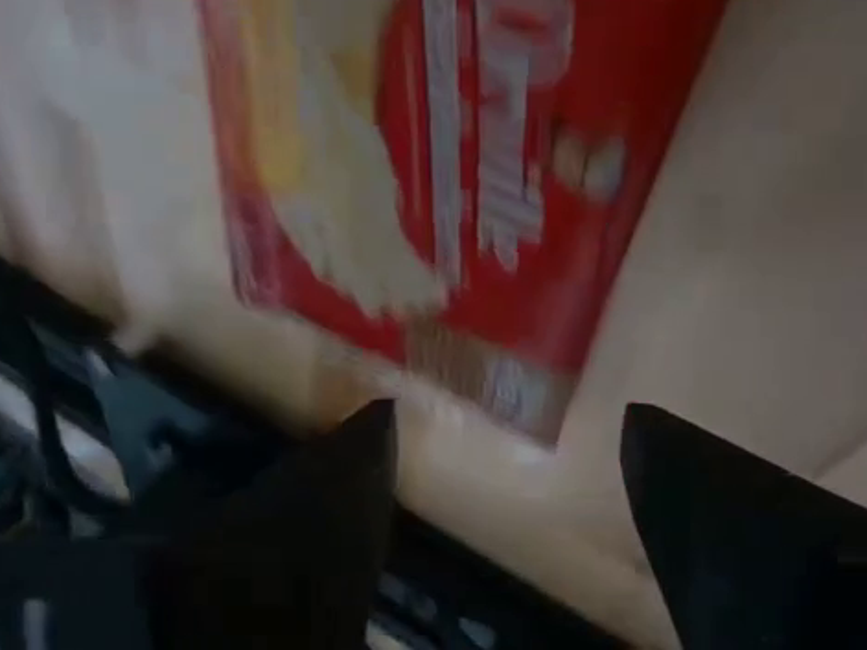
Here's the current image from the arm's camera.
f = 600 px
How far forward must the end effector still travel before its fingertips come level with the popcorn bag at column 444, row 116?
2.3 centimeters
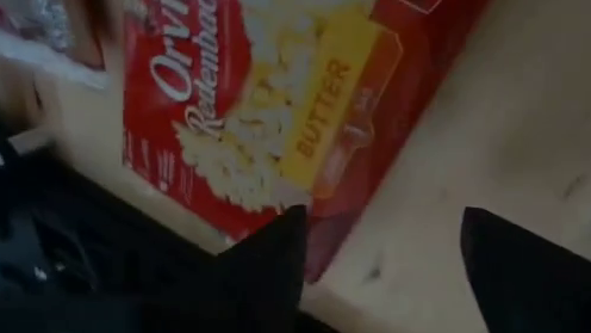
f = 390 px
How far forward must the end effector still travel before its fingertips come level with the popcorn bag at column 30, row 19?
7.6 centimeters
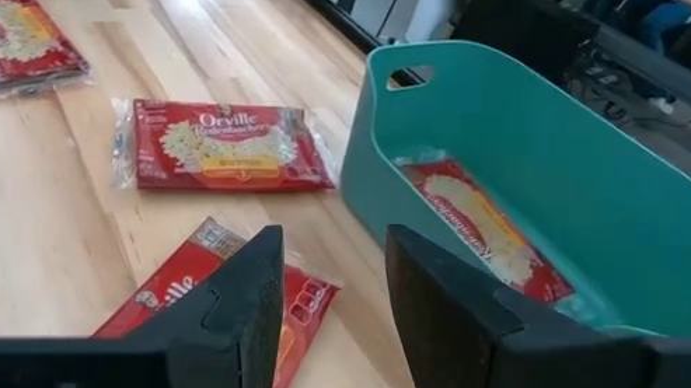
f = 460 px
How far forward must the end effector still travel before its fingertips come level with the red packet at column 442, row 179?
29.5 centimeters
